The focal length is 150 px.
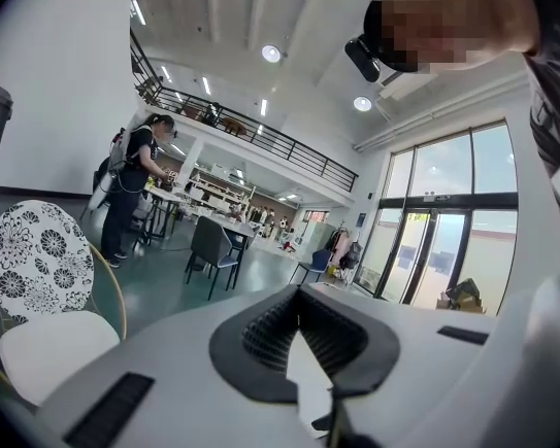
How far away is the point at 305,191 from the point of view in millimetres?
5687

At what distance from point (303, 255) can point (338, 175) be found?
11.226 feet

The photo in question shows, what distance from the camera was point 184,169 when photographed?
3895 mm

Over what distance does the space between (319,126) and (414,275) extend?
17.408 ft

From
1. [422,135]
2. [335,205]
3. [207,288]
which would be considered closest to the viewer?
[207,288]

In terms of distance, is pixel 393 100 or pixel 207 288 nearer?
pixel 207 288

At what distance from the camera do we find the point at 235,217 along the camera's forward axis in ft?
7.85

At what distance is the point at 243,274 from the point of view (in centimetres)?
248.9

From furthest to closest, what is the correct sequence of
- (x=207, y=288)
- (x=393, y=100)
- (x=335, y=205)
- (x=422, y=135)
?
(x=335, y=205)
(x=393, y=100)
(x=422, y=135)
(x=207, y=288)

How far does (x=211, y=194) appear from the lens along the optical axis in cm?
449.3

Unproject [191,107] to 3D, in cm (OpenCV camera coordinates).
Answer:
(-293.6, -365.1, 389.2)

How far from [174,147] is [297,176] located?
16.480 feet

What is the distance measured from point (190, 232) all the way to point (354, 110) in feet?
21.05

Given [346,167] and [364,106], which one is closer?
[364,106]

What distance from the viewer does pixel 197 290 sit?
5.088ft

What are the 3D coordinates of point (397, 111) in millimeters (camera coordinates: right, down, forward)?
(3599, -3447, 3309)

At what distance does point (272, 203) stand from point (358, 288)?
4793 mm

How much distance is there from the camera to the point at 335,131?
4.79m

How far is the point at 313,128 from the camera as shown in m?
4.72

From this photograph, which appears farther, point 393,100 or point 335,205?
point 335,205

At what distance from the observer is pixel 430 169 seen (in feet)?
8.87

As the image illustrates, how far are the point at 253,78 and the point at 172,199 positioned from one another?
16.147 feet

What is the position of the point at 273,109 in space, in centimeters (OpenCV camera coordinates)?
(-29.0, -411.4, 477.7)
